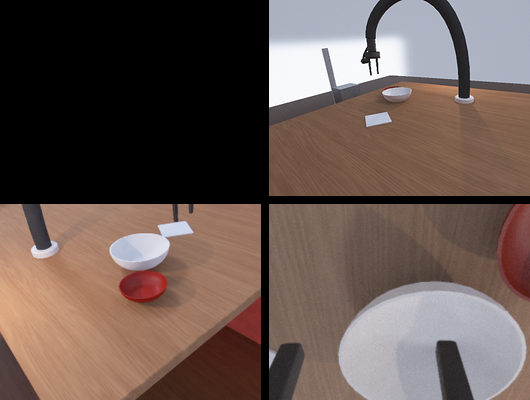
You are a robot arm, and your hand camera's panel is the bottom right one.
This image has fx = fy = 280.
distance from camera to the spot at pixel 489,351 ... 28.5 centimeters
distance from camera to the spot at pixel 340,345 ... 23.7 centimeters
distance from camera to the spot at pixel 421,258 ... 24.7 centimeters
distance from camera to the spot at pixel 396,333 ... 29.7 centimeters
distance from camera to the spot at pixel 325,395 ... 37.9 centimeters
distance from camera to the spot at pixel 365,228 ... 23.2 centimeters
